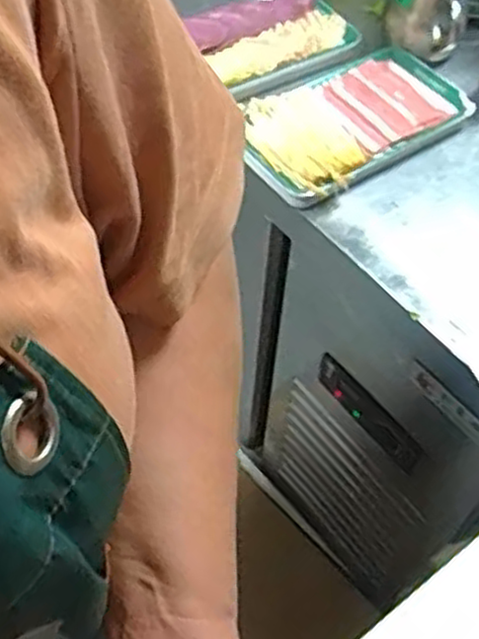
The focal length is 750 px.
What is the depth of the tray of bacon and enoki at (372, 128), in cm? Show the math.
Edges: (251, 167), (434, 73)
True size ≈ 22.1 cm
Size in the image = √((434 − 251)² + (167 − 73)²) = 206 px
Depth = focal length × true size ÷ size in the image = 750 × 22.1 ÷ 206 = 80.5 cm
